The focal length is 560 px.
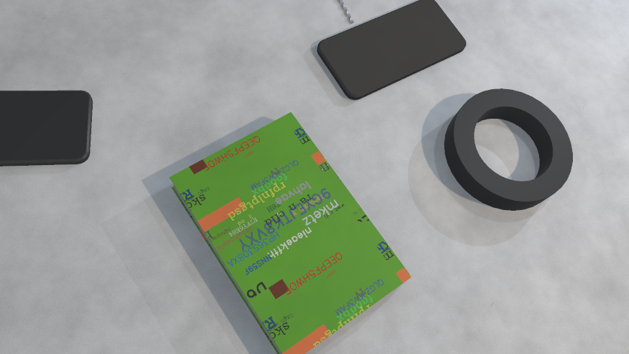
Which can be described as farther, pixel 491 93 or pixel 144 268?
pixel 491 93

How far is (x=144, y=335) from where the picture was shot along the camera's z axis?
426 mm

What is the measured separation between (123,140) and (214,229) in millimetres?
121

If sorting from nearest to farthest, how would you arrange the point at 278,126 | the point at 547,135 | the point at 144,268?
the point at 144,268 < the point at 278,126 < the point at 547,135

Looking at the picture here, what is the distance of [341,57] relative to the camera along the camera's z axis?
541 millimetres

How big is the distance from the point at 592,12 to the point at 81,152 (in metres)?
0.551

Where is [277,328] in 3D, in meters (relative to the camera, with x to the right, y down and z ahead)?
(-0.027, 0.113, 0.419)

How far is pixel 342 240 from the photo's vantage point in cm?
45.4

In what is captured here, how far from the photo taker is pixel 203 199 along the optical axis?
449 mm

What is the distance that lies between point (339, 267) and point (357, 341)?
61 mm

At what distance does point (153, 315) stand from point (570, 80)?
0.466 meters

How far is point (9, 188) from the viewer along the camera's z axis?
0.454 m

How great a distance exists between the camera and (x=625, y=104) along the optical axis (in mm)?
582

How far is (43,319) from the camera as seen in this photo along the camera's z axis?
1.377 ft

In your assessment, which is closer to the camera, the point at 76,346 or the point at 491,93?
the point at 76,346

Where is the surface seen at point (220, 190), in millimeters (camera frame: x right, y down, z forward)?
(-76, 11, 454)

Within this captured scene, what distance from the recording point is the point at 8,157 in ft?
1.492
